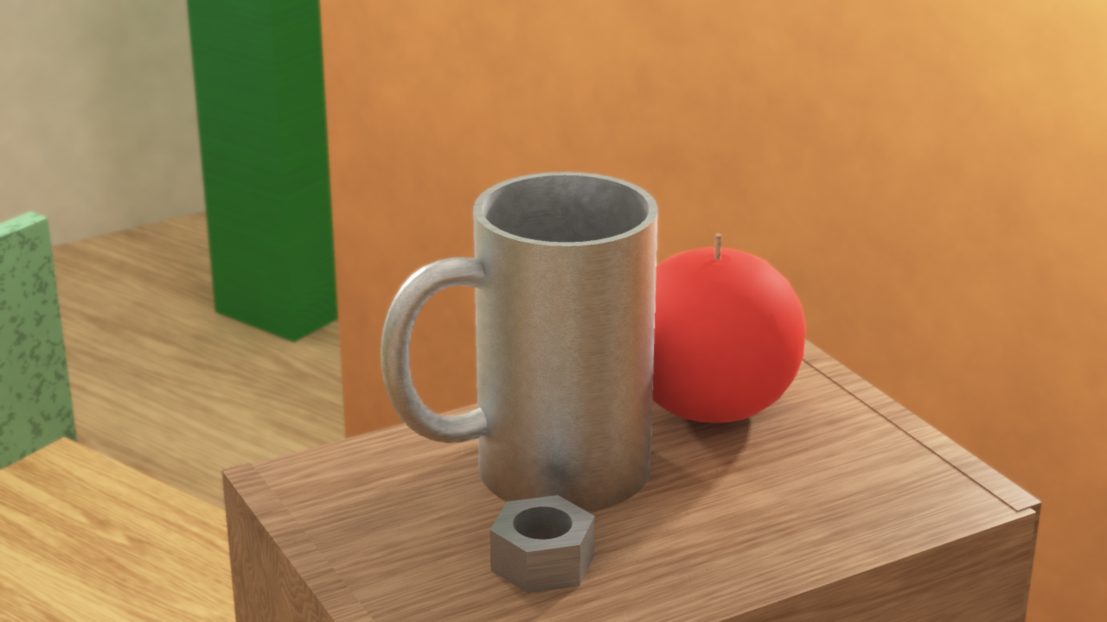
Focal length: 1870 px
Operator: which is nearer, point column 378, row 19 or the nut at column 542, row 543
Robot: nut at column 542, row 543
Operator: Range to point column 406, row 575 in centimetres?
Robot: 64.5
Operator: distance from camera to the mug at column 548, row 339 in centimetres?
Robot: 64.8
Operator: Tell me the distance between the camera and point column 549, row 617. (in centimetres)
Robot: 62.4
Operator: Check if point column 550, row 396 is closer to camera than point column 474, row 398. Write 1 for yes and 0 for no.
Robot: 1
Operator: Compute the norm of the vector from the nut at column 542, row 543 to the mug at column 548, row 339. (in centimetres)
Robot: 7.1
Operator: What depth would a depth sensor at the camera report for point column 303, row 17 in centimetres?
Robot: 294.3
